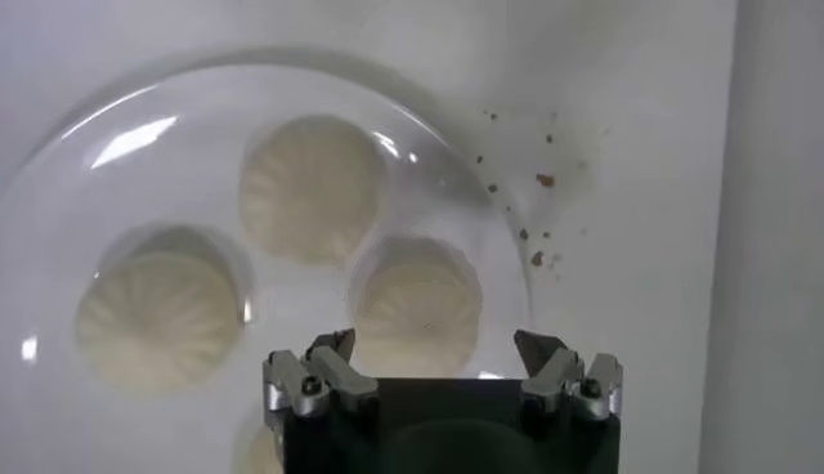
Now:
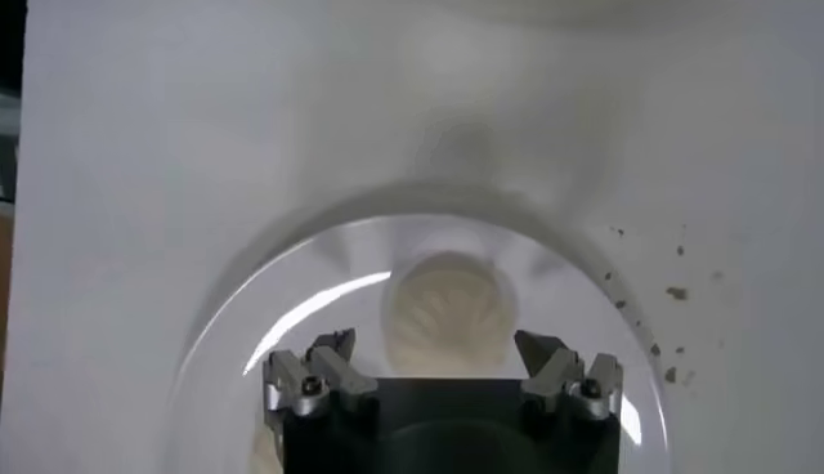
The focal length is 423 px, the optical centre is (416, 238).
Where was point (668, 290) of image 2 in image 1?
[537, 177]
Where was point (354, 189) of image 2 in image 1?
[210, 54]
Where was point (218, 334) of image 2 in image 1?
[35, 197]
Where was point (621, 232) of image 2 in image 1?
[493, 116]
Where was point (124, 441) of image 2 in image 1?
out of view
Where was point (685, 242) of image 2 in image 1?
[554, 130]
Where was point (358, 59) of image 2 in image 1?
out of view
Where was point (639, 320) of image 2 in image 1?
[508, 205]
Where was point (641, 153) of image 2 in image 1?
[514, 39]
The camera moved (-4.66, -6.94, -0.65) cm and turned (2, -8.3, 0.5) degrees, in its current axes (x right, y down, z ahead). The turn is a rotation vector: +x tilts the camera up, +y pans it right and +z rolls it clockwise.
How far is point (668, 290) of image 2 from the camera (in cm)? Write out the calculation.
Same point in image 1: (537, 177)
Lens distortion: small
Corrected for the turn = (537, 177) rotated by (-2, 8.3, -0.5) degrees = (605, 188)
Disparity in y = 188 - 290 = -102 px
Pixels from centre = 188 - 238 = -50 px
Depth = (focal length * move down - pixels from centre * move ahead) / disparity = (423 * (-6.94) - (-50) * (-0.65)) / (-102) = (-2935.62 - 32.5) / (-102) = -2968.12 / (-102) = 29.1 cm
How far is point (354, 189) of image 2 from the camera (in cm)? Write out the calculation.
Same point in image 1: (210, 54)
Lens distortion: small
Corrected for the turn = (210, 54) rotated by (-2, 8.3, -0.5) degrees = (282, 82)
Disparity in y = 82 - 189 = -107 px
Pixels from centre = 82 - 238 = -156 px
Depth = (focal length * move down - pixels from centre * move ahead) / disparity = (423 * (-6.94) - (-156) * (-0.65)) / (-107) = (-2935.62 - 101.4) / (-107) = -3037.02 / (-107) = 28.4 cm
